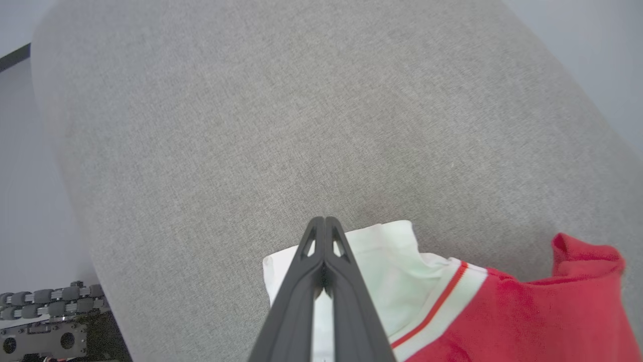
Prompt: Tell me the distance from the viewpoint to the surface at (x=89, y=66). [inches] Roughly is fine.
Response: 9 inches

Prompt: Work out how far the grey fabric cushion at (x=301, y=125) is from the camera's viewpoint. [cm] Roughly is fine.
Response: 21 centimetres

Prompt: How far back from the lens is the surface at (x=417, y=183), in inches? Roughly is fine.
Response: 8 inches

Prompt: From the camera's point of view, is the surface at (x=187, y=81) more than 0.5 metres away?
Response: No

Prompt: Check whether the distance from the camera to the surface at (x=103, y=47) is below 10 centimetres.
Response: No

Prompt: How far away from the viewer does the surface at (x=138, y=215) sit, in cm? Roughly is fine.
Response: 21 centimetres

